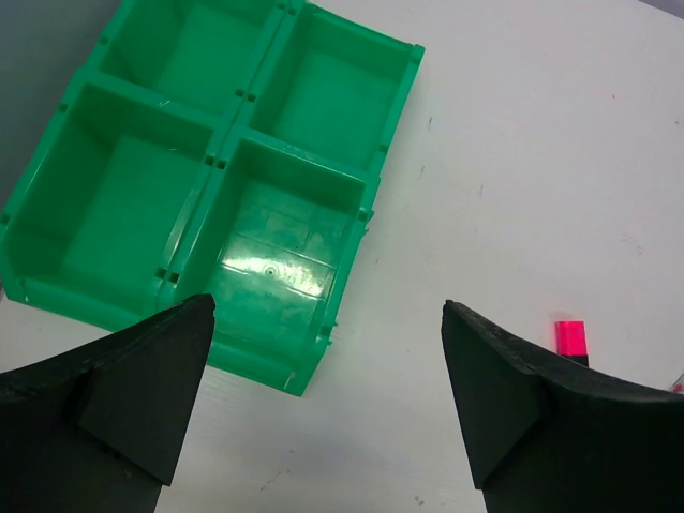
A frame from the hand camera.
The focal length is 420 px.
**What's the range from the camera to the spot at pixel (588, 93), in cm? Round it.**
47 centimetres

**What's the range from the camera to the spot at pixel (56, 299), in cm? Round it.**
32 centimetres

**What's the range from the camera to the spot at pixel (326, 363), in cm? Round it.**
37 centimetres

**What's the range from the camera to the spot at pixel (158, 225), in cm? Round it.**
37 centimetres

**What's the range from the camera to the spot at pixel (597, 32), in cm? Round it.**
49 centimetres

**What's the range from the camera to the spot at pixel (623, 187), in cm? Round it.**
45 centimetres

